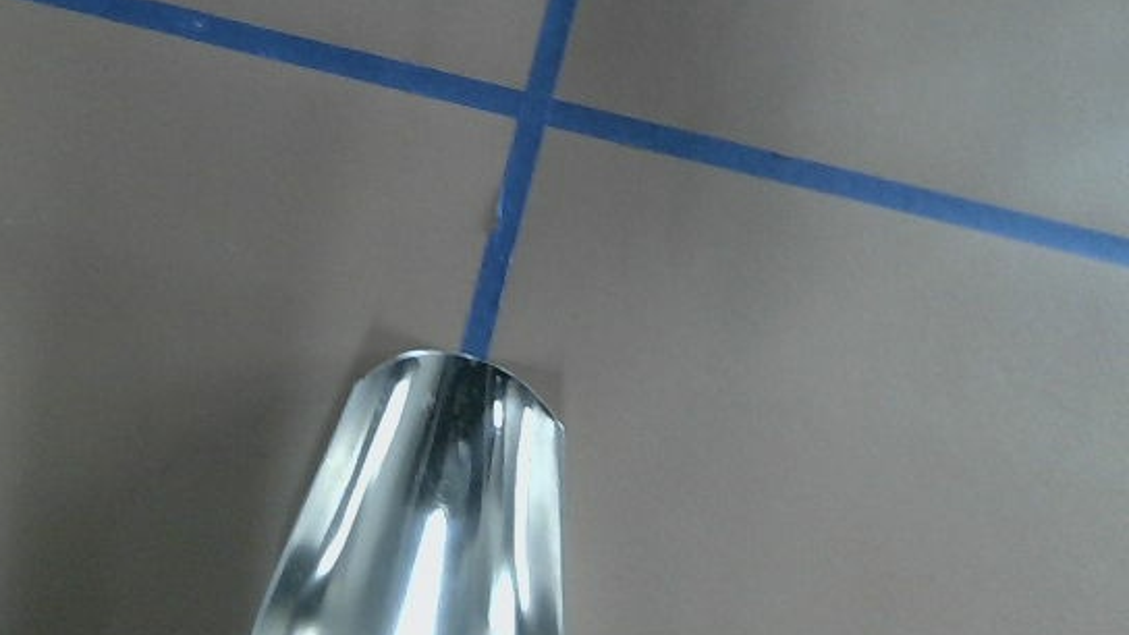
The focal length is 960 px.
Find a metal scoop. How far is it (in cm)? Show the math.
Pixel: (411, 611)
Endpoints: (287, 545), (559, 545)
Apparent span = 559 - 287 = 272 px
Physical span ≈ 8.8 cm
Distance = focal length · physical span / apparent span = 960 · 8.8 / 272 = 31.1 cm
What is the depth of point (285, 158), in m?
0.326
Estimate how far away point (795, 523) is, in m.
0.337
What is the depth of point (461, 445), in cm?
31.4
